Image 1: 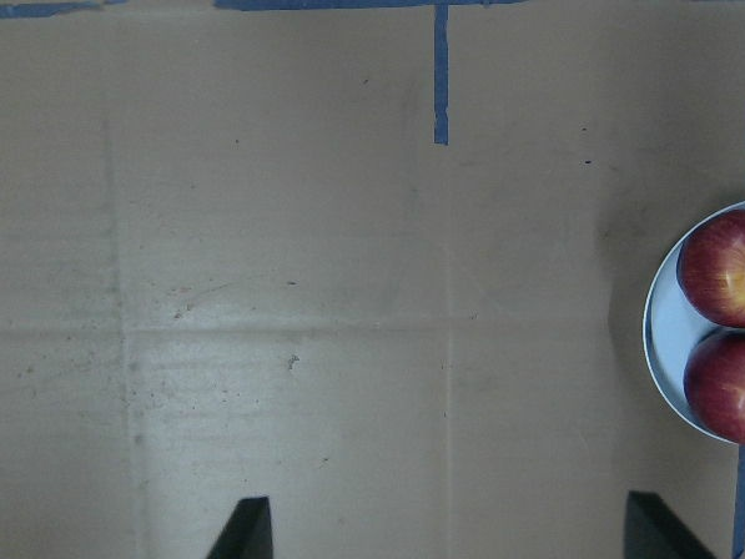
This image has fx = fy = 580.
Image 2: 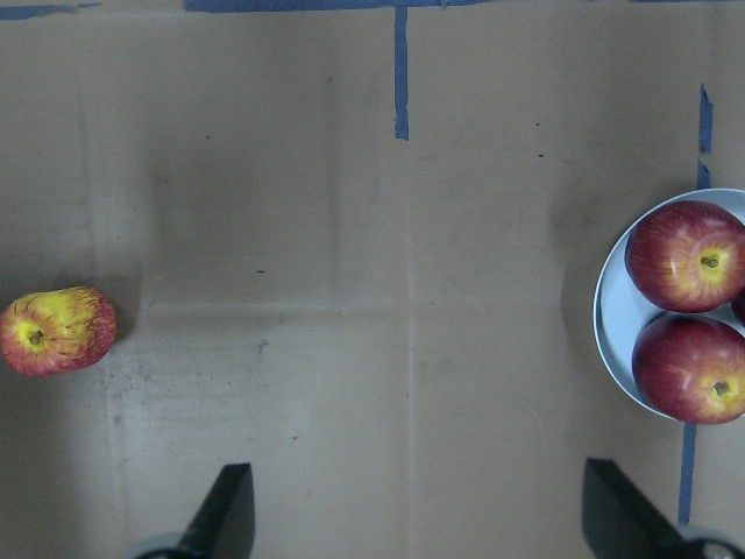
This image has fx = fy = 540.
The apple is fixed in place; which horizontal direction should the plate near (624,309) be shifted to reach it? left
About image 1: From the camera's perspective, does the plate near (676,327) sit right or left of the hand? right
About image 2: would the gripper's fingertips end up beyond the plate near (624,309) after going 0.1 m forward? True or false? false
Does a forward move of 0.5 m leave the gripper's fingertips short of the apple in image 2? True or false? false
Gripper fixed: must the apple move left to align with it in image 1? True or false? true
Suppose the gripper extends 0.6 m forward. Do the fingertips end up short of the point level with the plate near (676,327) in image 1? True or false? false
